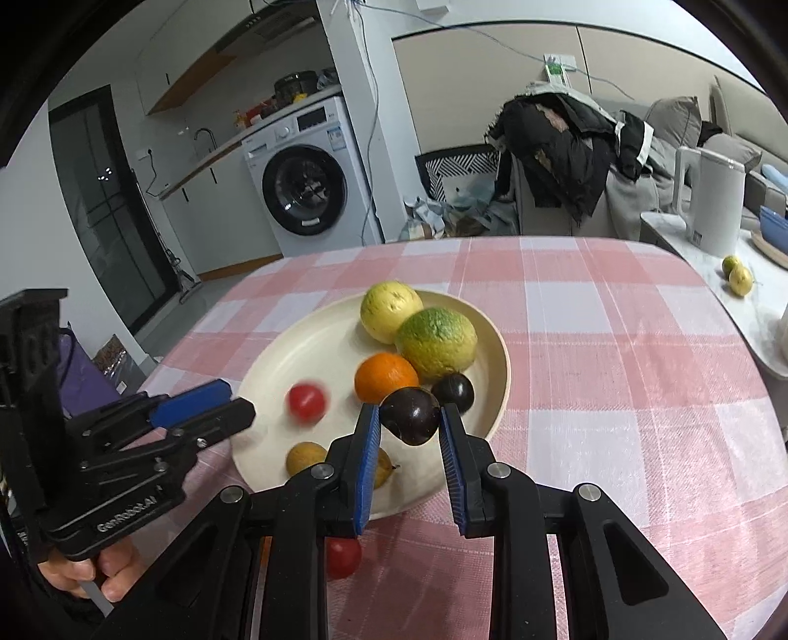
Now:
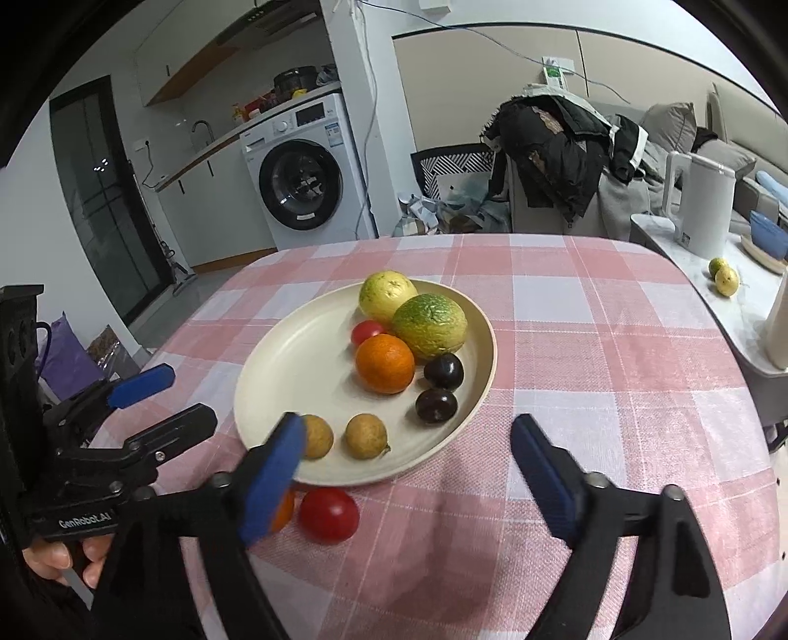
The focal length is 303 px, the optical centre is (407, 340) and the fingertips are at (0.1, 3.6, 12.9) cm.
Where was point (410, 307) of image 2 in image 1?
[414, 323]
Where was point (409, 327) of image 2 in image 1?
[413, 344]
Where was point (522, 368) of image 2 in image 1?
[537, 385]
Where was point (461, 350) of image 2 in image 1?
[471, 368]
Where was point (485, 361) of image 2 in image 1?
[497, 379]
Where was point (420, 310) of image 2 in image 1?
[425, 327]
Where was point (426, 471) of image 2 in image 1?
[433, 503]
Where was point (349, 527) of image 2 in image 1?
[351, 564]
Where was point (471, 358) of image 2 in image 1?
[482, 376]
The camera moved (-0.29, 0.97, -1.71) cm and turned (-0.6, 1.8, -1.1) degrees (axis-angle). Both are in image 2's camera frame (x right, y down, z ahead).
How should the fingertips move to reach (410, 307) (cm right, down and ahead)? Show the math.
In image 1: (414, 323)
Lens distortion: small
With the camera's turn undone = (414, 323) rotated by (0.6, -1.8, 1.1) degrees = (405, 320)
Shift in y = 320 - 307 = 13 px
Pixels from centre = 320 - 340 = -20 px
Depth = (focal length * move down - pixels from centre * move ahead) / shift = (303 * 0.97 - (-20) * (-1.71)) / 13 = (293.91 - 34.2) / 13 = 259.71 / 13 = 20.0 cm
Right of the camera = (x - centre x) * depth / focal length = (410 - 407) * 20.0 / 303 = 0.2 cm
Down from the camera = (y - centre y) * depth / focal length = (307 - 340) * 20.0 / 303 = -2.2 cm
Offset = (right, down, depth) - fingertips = (0.2, -2.2, 20.0) - (0.1, 3.6, 12.9) = (0.1, -5.8, 7.1) cm
Between the fingers? no
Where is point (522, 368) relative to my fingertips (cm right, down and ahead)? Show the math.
In image 1: (537, 385)
Lens distortion: too large to triangulate
Depth by eye ~ 20.4 cm
Right of the camera ~ 8.2 cm
Down from the camera ~ 2.0 cm
Offset = (right, down, depth) - fingertips = (8.2, 2.0, 20.4) - (0.1, 3.6, 12.9) = (8.1, -1.6, 7.5) cm
Between the fingers? no
